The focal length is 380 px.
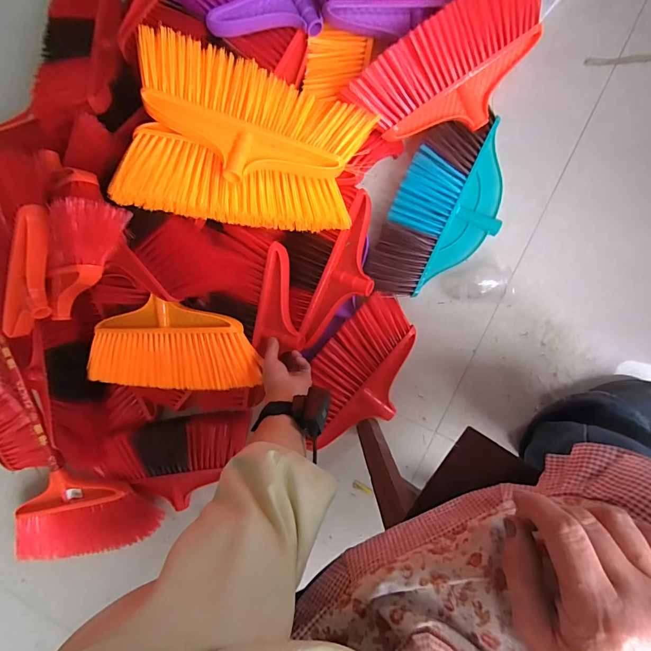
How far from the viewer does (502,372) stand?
722 mm

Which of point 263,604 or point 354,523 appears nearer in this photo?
point 263,604

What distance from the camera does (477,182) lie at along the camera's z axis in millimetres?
692

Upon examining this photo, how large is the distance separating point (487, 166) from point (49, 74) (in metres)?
0.872

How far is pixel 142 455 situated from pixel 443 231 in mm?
763

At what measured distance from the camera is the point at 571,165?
0.699m

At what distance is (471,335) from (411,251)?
20.0cm

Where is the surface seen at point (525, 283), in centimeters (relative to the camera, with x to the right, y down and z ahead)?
(37.5, -7.8, 71.0)

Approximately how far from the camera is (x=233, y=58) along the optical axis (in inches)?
23.06

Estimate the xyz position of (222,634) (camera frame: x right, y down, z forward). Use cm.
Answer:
(-5.5, 16.3, 19.9)

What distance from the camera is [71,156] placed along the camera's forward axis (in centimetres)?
62.3

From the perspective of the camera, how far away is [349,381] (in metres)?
0.722

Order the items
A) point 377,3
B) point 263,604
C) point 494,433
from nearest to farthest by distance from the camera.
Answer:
point 263,604 → point 377,3 → point 494,433

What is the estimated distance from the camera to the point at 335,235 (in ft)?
2.240

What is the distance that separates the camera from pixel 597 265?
2.308ft

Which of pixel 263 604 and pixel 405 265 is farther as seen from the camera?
pixel 405 265

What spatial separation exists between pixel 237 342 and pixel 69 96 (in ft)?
2.063

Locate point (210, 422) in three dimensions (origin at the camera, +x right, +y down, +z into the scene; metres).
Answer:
(-0.227, 0.191, 0.749)

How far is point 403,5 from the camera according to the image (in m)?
0.626

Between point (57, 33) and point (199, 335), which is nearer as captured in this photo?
point (199, 335)

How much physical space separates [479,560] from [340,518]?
0.532 meters

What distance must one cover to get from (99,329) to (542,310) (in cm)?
85.9

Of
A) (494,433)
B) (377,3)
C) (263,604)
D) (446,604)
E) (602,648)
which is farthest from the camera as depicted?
(494,433)
